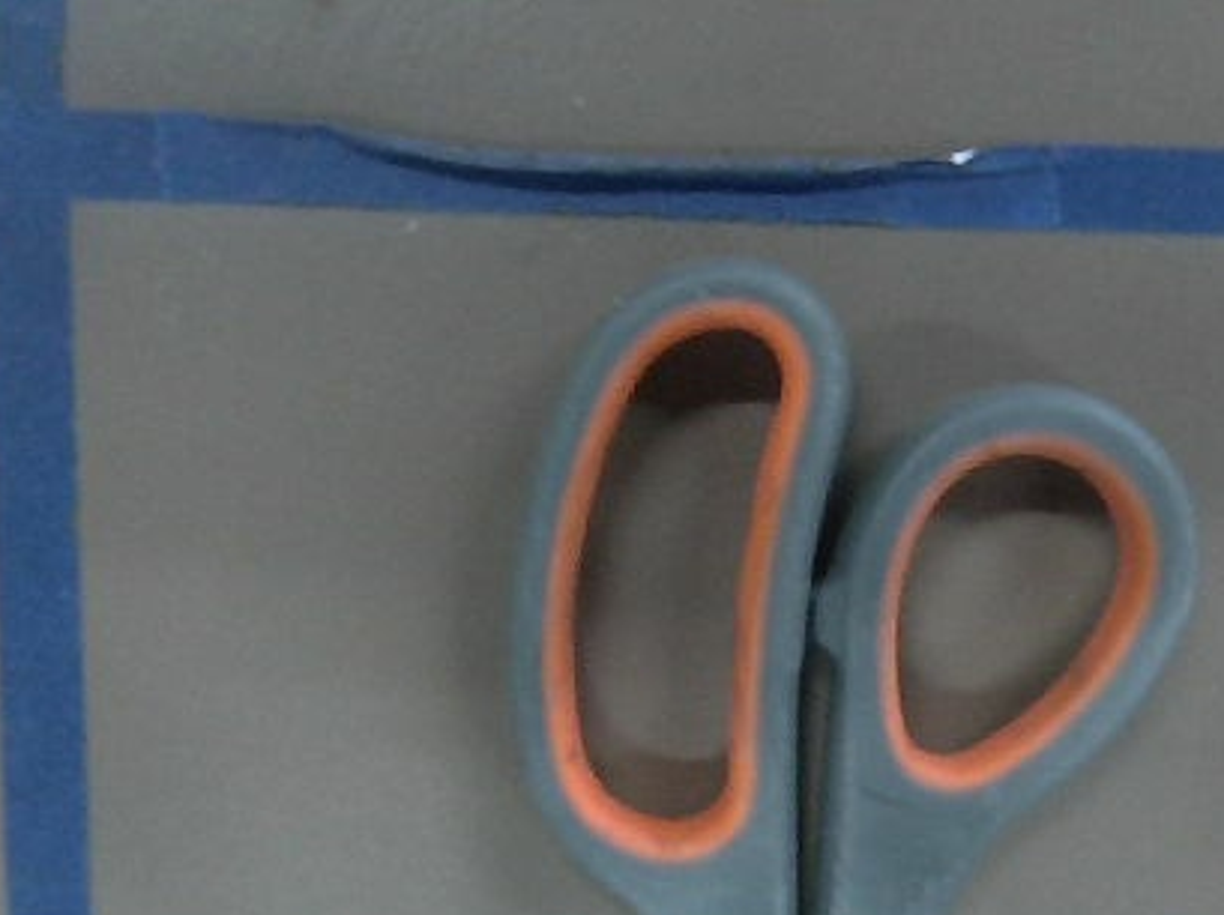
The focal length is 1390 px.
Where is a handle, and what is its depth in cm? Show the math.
Location: (710, 871)
Edge pixels: (515, 684), (796, 707)
Apparent size = √((796 − 515)² + (707 − 684)²) = 282 px
True size ≈ 3.4 cm
Depth = focal length × true size / apparent size = 1390 × 3.4 / 282 = 16.8 cm
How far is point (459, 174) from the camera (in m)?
0.160
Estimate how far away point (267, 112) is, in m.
0.158
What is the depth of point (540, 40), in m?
0.159
